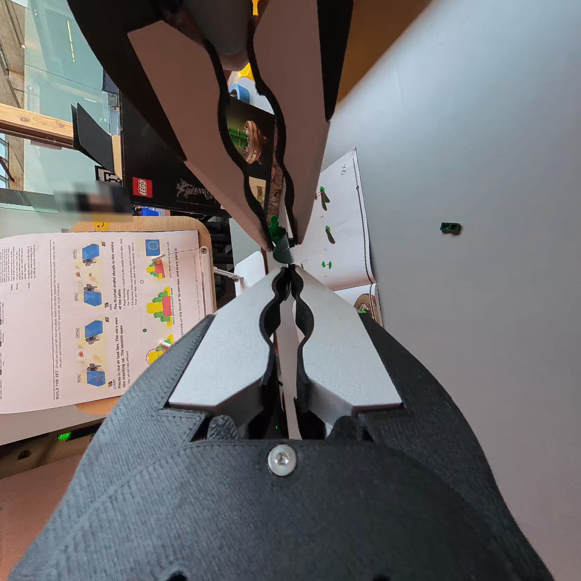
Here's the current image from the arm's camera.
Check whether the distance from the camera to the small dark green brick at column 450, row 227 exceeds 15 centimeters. yep
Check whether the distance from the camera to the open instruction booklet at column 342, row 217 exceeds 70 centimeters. nope
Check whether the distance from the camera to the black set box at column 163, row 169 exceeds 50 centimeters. nope
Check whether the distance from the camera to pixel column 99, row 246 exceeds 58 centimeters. nope
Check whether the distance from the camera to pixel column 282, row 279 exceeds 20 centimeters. nope
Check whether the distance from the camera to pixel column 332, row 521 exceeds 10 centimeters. nope
